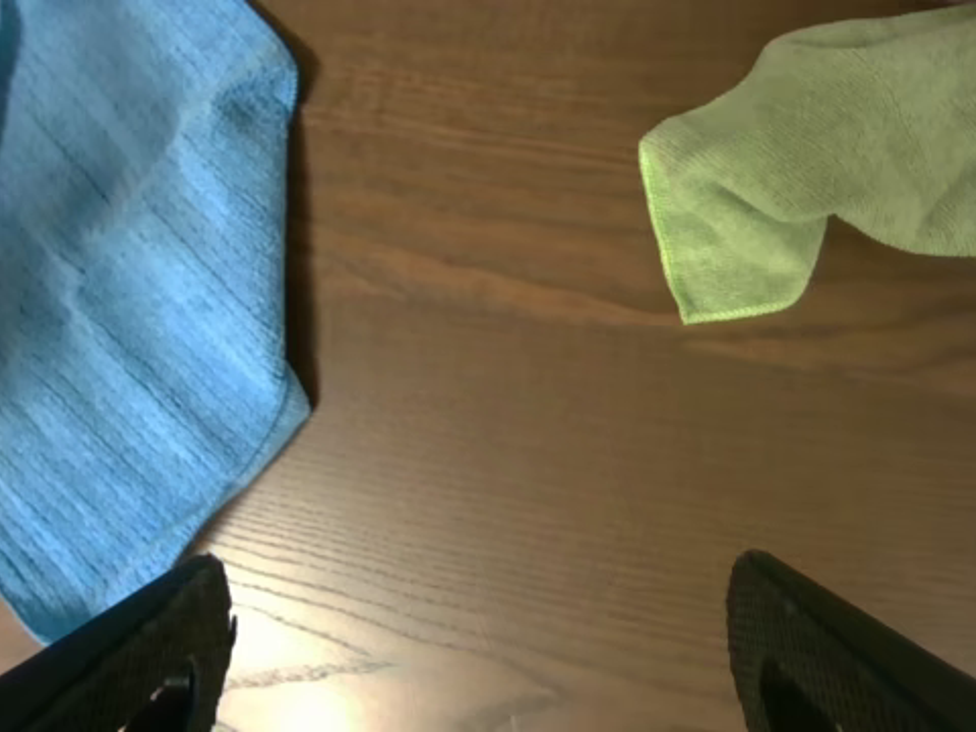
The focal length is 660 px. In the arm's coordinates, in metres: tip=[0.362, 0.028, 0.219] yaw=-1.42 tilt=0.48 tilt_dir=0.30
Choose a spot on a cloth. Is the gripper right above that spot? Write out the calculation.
Cloth: at (72, 285)
Going straight down, the gripper lands at: (507, 454)
Offset right in the image ~ -0.226 m
Offset up in the image ~ 0.085 m
Image right, in the arm's axes = (cos(yaw), sin(yaw)) = (cos(-1.42), sin(-1.42)) = (0.150, -0.989)
Image up, in the arm's axes = (-sin(yaw), cos(yaw)) = (0.989, 0.150)
Move = offset right * image right + offset up * image up = -0.226 * (0.150, -0.989) + 0.085 * (0.989, 0.150) = (0.050, 0.236) m
Target = tip + move = (0.362, 0.028) + (0.050, 0.236) = (0.412, 0.264) m
Distance to move = sqrt(0.050**2 + 0.236**2) = 0.241 m
Lined up (within 0.02 m)? 0.241 >= 0.02, so no
